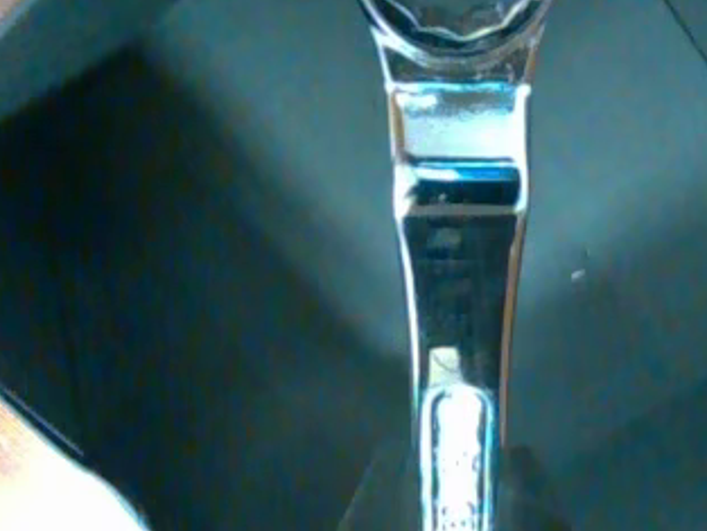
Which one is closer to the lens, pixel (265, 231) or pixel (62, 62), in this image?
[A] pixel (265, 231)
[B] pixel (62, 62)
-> B
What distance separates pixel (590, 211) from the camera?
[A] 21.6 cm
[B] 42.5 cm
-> A
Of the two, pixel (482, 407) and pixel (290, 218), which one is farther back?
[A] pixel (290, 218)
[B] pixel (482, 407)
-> A
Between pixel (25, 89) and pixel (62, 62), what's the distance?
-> 1.1 cm.
